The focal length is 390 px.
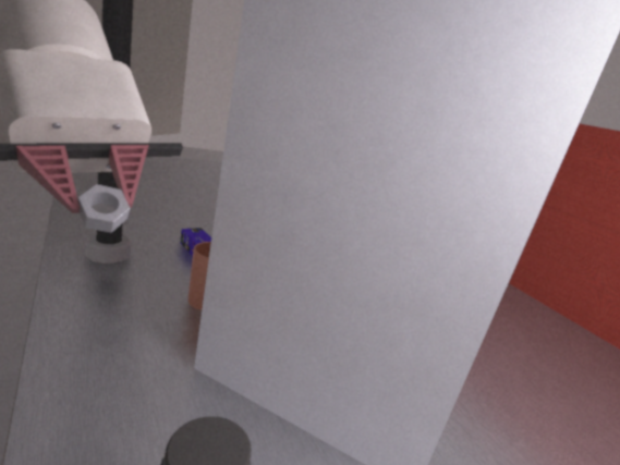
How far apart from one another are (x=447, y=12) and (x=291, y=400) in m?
0.440

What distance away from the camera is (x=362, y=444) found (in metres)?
0.446

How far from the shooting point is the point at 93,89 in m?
0.263

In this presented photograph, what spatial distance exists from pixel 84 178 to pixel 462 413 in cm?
114.4

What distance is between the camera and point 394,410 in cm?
41.7

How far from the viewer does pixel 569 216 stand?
95.0 cm

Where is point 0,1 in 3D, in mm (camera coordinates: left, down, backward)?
(213, -159, -275)

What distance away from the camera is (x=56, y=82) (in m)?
0.253

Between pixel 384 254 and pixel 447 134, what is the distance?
126 millimetres

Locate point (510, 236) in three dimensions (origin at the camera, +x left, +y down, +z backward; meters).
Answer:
(-0.173, 0.004, -0.327)

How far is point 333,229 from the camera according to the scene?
0.398 meters

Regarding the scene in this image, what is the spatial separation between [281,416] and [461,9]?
47.7 centimetres

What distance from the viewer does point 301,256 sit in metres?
0.423

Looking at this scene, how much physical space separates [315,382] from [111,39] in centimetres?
61.3

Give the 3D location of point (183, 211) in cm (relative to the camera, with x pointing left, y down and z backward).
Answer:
(34.4, -5.6, -107.2)

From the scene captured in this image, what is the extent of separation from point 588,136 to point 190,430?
3.456 ft

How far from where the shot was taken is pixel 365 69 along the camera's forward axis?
1.140 ft

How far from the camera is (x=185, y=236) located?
860 mm
